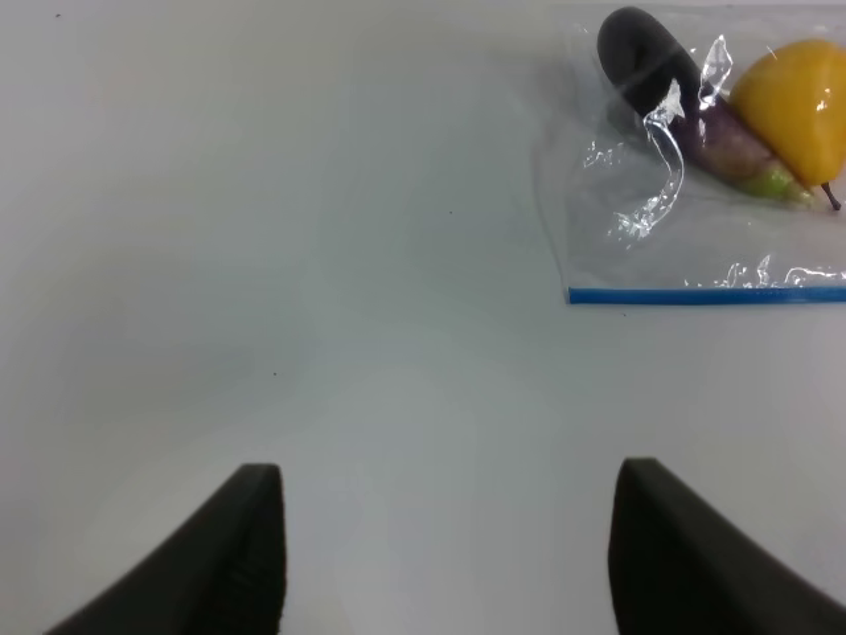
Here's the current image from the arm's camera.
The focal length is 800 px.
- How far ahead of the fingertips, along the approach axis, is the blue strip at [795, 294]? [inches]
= 11.9
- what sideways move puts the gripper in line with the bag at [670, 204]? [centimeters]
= right by 14.1
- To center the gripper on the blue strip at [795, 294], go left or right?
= right
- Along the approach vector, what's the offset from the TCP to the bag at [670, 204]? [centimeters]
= 36.1
